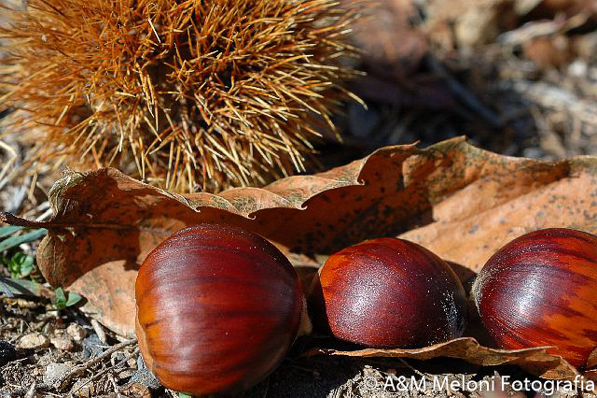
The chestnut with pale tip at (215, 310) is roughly 3.0 cm across.
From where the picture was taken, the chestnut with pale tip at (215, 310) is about 15.2 cm away.
